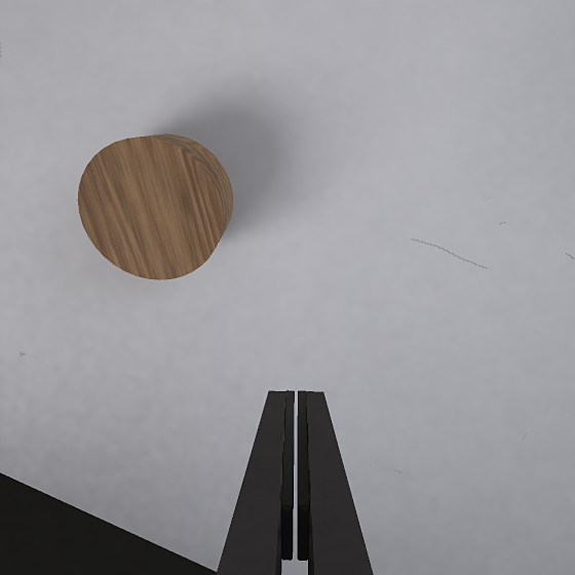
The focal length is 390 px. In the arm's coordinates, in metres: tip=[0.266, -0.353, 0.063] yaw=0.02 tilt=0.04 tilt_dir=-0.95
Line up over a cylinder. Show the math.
Cylinder: at (155, 204)
Where the gripper would land: (291, 264)
Error right in the image ≈ -0.054 m
Error up in the image ≈ 0.037 m
Image right, in the arm's axes = (cos(yaw), sin(yaw)) = (cos(0.02), sin(0.02)) = (1.000, 0.020)
Image up, in the arm's axes = (-sin(yaw), cos(yaw)) = (-0.020, 1.000)
Move = error right × image right + error up × image up = -0.054 × (1.000, 0.020) + 0.037 × (-0.020, 1.000) = (-0.055, 0.036) m
Target = tip + move = (0.266, -0.353) + (-0.055, 0.036) = (0.211, -0.317) m
Distance to move = √((-0.055)² + 0.036²) = 0.066 m
Already lined up (within 0.02 m)? 0.066 ≥ 0.02, so no
